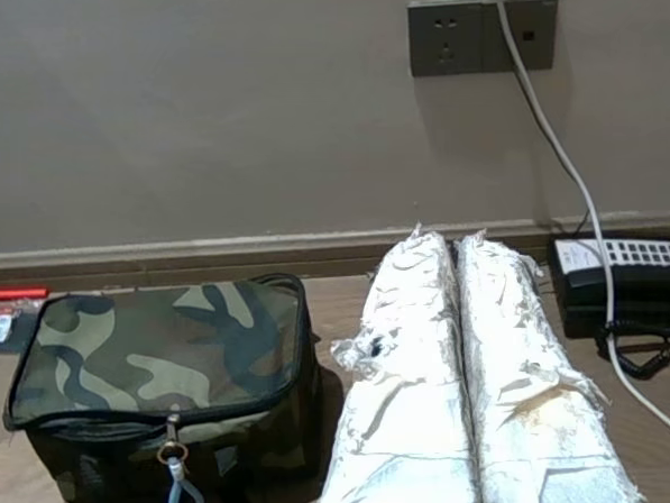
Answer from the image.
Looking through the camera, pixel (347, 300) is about 108.1 centimetres away.
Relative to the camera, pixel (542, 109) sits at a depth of 94.0 centimetres.
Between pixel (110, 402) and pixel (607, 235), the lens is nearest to pixel (110, 402).
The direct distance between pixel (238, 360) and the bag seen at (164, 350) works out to 8.5 centimetres.
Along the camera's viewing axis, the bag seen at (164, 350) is 80.3 centimetres out.
